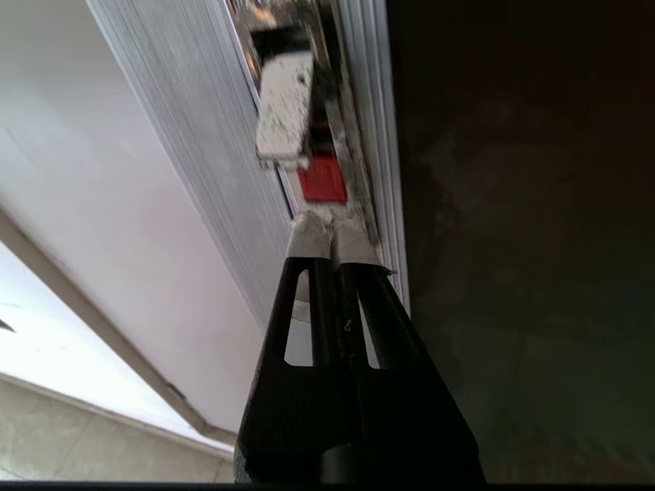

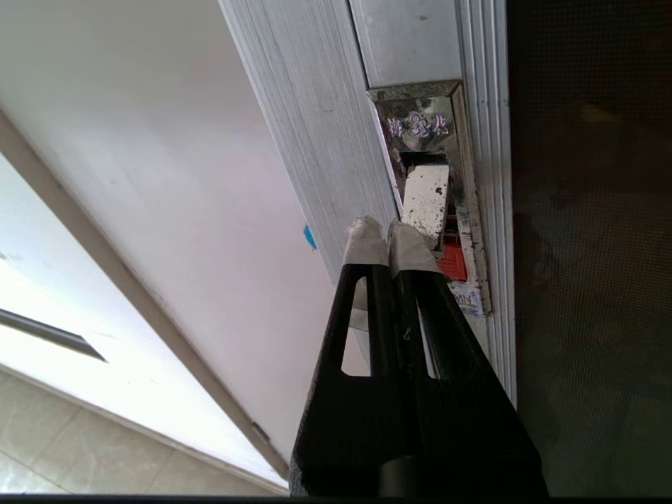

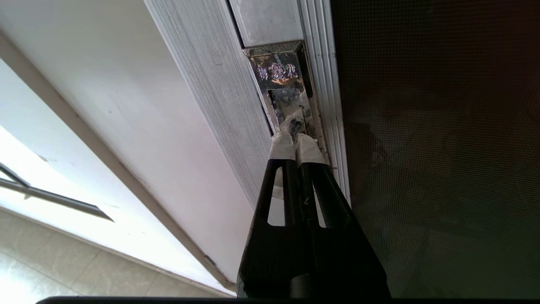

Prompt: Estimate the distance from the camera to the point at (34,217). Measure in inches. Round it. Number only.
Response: 89

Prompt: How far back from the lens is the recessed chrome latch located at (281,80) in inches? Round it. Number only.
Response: 5

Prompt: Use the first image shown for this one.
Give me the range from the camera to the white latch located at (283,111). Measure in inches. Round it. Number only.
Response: 4

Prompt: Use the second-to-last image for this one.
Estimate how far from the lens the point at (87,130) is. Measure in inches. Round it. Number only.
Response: 24

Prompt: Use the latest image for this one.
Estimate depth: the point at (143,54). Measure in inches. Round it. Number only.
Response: 18

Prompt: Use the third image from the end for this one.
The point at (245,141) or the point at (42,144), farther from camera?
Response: point at (42,144)

